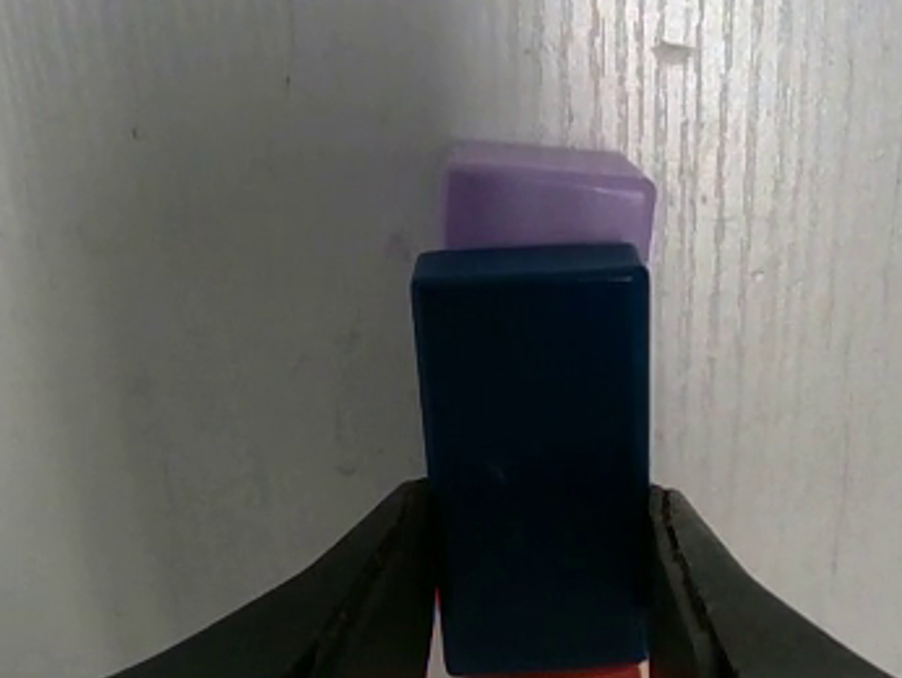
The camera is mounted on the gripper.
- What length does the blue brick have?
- Around 0.062 m, longest side.
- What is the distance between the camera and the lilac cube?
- Close to 0.138 m.
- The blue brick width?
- Around 0.029 m across.
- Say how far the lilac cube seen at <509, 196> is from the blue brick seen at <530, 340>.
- Just about 0.022 m.
